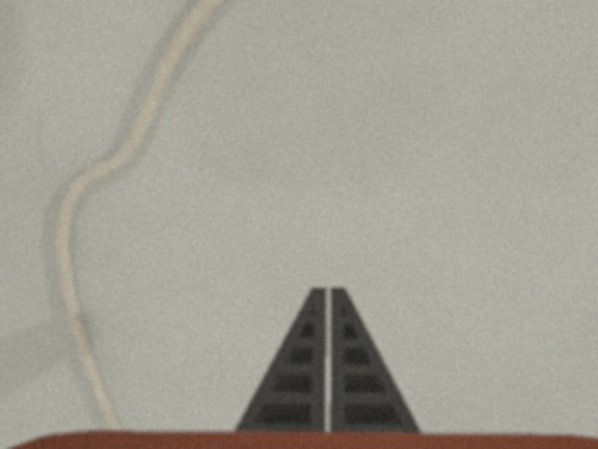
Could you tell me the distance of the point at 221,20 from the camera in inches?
6.96

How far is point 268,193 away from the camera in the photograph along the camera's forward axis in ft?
0.68

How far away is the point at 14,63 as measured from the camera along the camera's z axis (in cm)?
18.5

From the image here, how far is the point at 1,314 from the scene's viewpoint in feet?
0.77

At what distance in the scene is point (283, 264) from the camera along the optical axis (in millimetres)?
221
